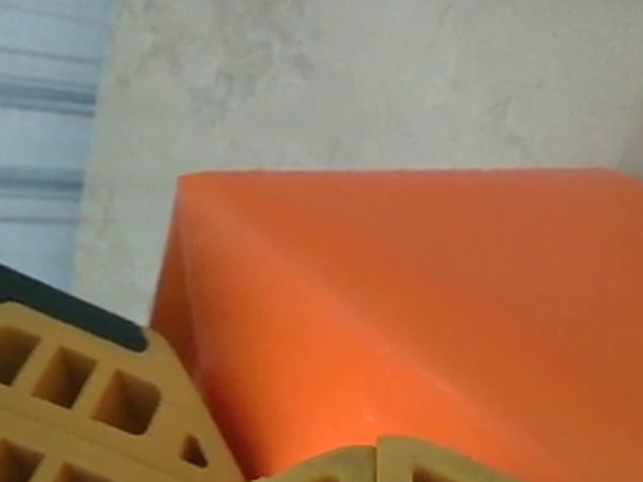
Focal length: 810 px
Estimate the distance between the camera and the point at 627,223. Use millimetres. 192 millimetres
Going by depth from the camera, is the point at 392,375 the nearer one relative to the point at 44,213? True or false? True
Which sits further from the lens, the point at 398,458 or the point at 149,167? The point at 149,167
How far does the point at 320,476 lie from the point of view of this shot in millimetres? 84 millimetres
How far apart, point to point, are the point at 149,167 and the point at 326,470 in millimetres? 496 millimetres
